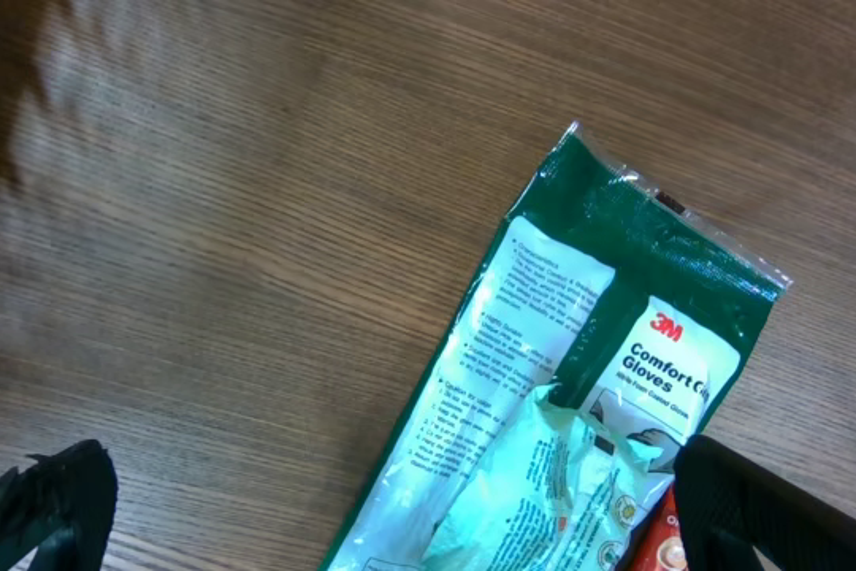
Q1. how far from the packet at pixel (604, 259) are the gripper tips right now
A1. 0.166 m.

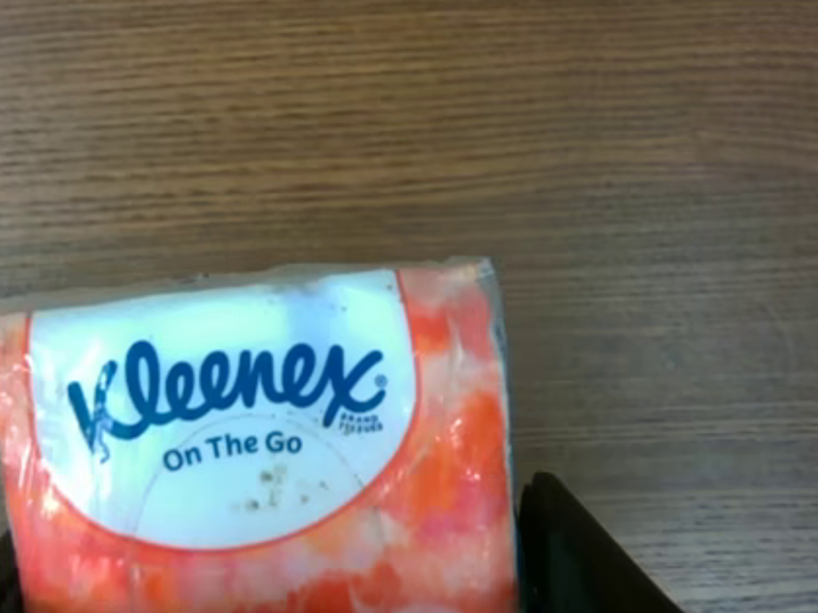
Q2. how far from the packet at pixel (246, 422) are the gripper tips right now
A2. 0.037 m.

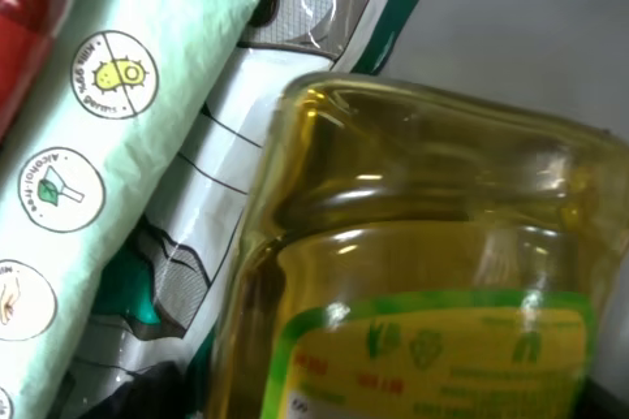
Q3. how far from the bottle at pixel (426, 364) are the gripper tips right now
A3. 0.040 m.

